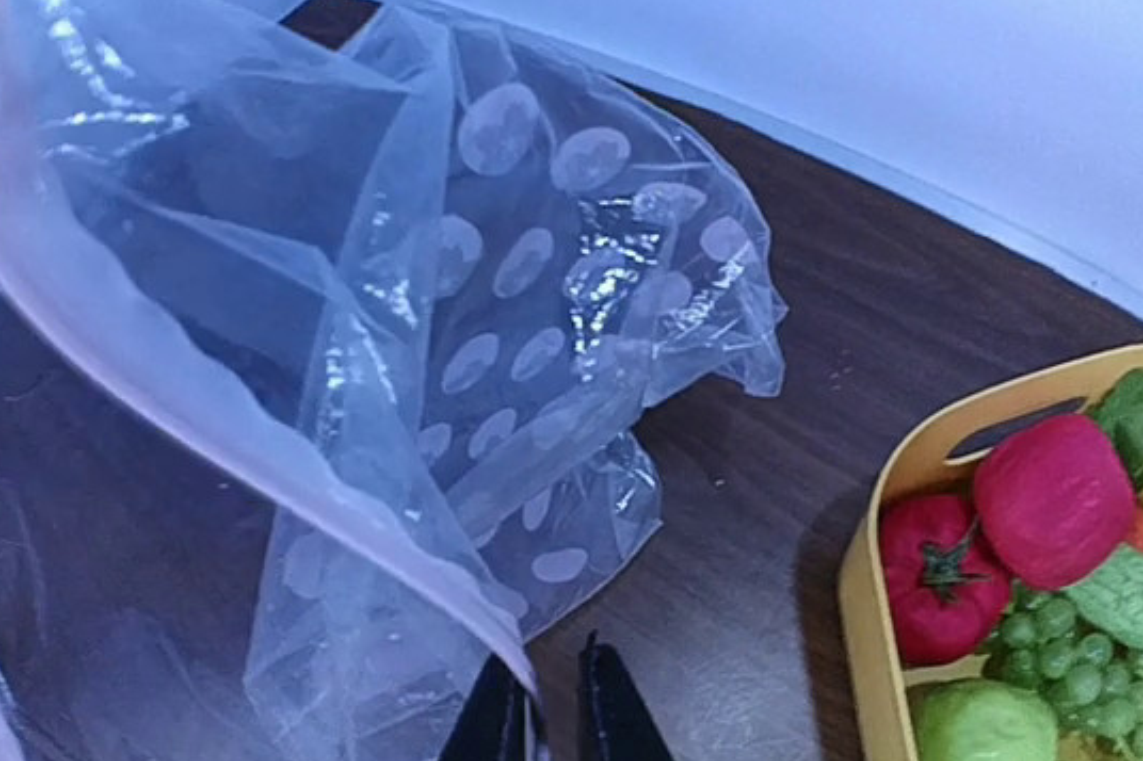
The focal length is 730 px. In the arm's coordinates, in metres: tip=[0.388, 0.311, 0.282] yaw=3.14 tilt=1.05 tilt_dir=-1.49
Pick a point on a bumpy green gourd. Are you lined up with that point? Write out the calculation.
Bumpy green gourd: at (1135, 600)
Spot straight below the gripper: (640, 725)
Offset right in the picture ≈ 0.229 m
Offset up in the picture ≈ 0.008 m
Picture right, in the arm's axes = (cos(yaw), sin(yaw)) = (cos(3.14), sin(3.14)) = (-1.000, 0.002)
Picture up, in the arm's axes = (-sin(yaw), cos(yaw)) = (-0.002, -1.000)
Move = offset right × picture right + offset up × picture up = 0.229 × (-1.000, 0.002) + 0.008 × (-0.002, -1.000) = (-0.229, -0.008) m
Goal = tip + move = (0.388, 0.311) + (-0.229, -0.008) = (0.159, 0.303) m
Distance to move = √((-0.229)² + (-0.008)²) = 0.229 m
Lined up (within 0.02 m)? 0.229 ≥ 0.02, so no
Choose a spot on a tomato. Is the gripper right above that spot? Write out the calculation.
Tomato: at (945, 578)
Spot straight below the gripper: (640, 725)
Offset right in the picture ≈ 0.138 m
Offset up in the picture ≈ 0.041 m
Picture right, in the arm's axes = (cos(yaw), sin(yaw)) = (cos(3.14), sin(3.14)) = (-1.000, 0.002)
Picture up, in the arm's axes = (-sin(yaw), cos(yaw)) = (-0.002, -1.000)
Move = offset right × picture right + offset up × picture up = 0.138 × (-1.000, 0.002) + 0.041 × (-0.002, -1.000) = (-0.138, -0.041) m
Goal = tip + move = (0.388, 0.311) + (-0.138, -0.041) = (0.250, 0.270) m
Distance to move = √((-0.138)² + (-0.041)²) = 0.144 m
Lined up (within 0.02 m)? 0.144 ≥ 0.02, so no
